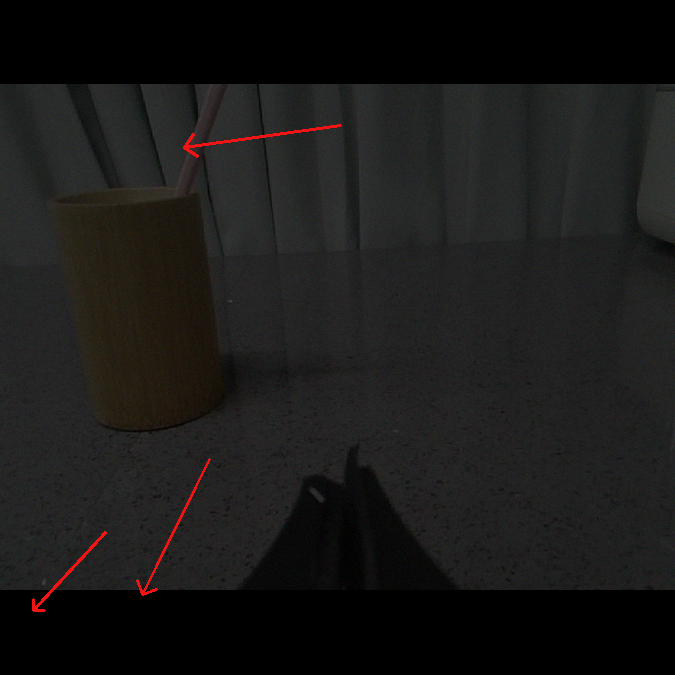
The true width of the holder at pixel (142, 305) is 3.0 inches.
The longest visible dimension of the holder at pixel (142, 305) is 5.9 inches.
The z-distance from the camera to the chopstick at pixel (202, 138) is 12.3 inches.
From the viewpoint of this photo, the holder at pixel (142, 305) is 12.5 inches away.
